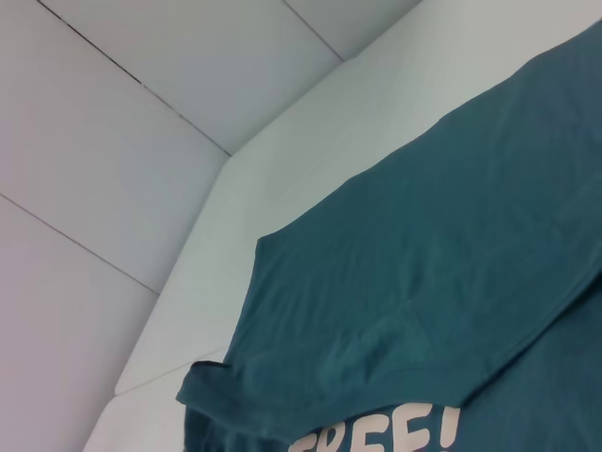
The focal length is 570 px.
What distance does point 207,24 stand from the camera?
1057mm

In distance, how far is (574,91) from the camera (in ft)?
1.54

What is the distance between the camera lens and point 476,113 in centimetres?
56.8

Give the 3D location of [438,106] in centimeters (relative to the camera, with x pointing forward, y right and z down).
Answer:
(64.2, 14.8, -13.6)

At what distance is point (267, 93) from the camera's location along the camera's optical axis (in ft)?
3.75

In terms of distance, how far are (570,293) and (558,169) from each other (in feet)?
0.39

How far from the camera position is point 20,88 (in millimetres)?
1051

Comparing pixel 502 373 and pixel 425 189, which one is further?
pixel 425 189

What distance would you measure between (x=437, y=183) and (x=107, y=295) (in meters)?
0.71

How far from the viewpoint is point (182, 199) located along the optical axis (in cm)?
120.1

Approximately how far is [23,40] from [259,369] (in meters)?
0.85

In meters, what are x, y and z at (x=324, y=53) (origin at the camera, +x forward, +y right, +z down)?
(1.044, 0.033, -0.319)

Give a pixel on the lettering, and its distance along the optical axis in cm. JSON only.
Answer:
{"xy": [359, 435], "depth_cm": 41.0}

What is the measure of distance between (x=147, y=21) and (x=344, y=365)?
84.8cm

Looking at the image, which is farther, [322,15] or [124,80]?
[124,80]

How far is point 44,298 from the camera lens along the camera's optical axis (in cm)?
97.0

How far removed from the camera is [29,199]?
1.01m

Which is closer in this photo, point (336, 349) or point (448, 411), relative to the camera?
point (448, 411)
